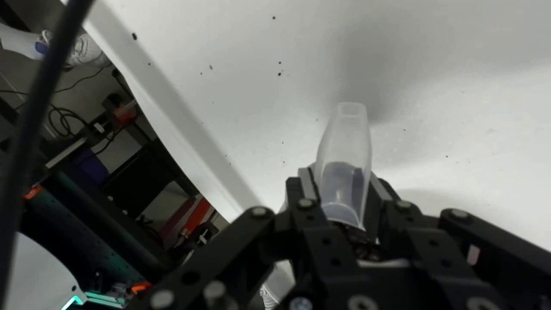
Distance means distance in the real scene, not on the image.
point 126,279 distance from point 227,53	36.8 cm.
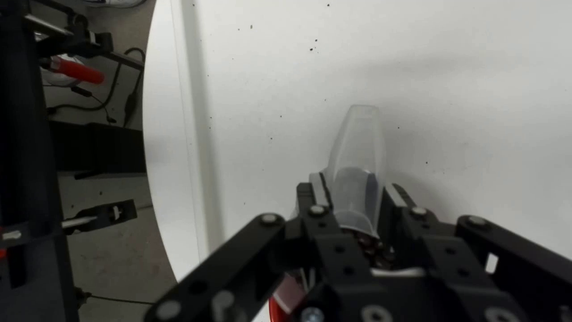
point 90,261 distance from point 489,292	155.1 cm.
